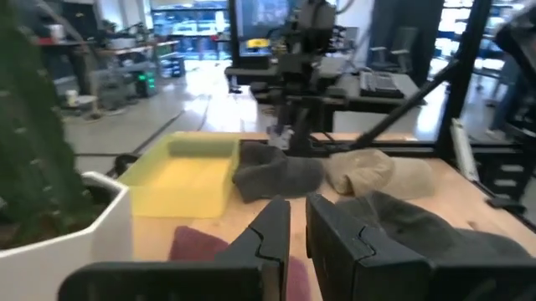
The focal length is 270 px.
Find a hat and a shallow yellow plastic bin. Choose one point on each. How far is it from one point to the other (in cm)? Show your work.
Hat: pixel (363, 171), depth ≈ 52.4 cm
Shallow yellow plastic bin: pixel (177, 180), depth ≈ 59.3 cm
Offset in the image plane ≈ 38.4 cm
Depth offset = 59.3 − 52.4 = 6.9 cm
Straight-line distance = √(offset in the image plane² + depth offset²) = √(38.4² + 6.9²) = 39.0 cm
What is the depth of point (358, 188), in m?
0.505
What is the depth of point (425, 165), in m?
0.576
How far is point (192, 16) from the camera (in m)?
4.630
